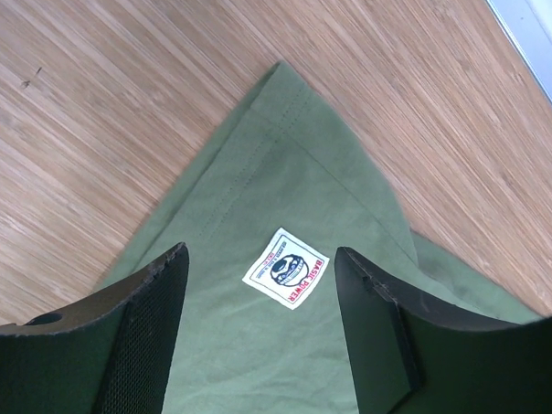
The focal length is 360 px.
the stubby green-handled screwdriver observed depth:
not in the image
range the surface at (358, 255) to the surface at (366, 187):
9.3 cm
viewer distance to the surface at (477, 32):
21.0 cm
